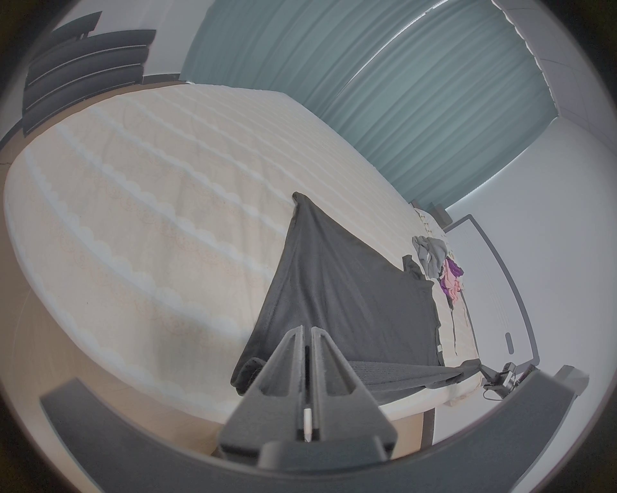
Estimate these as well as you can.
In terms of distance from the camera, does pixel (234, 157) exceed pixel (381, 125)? no
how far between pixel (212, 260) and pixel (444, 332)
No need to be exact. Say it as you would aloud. seventy-eight centimetres
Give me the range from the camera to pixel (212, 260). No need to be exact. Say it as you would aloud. seventeen centimetres
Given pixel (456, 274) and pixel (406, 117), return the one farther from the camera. pixel (406, 117)
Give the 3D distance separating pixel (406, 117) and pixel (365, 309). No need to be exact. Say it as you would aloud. one hundred seventy-two centimetres
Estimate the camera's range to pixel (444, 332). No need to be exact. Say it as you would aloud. forty-nine centimetres
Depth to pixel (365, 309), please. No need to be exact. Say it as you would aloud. twenty-seven centimetres
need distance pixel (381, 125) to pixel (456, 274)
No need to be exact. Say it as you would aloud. one hundred thirty-eight centimetres
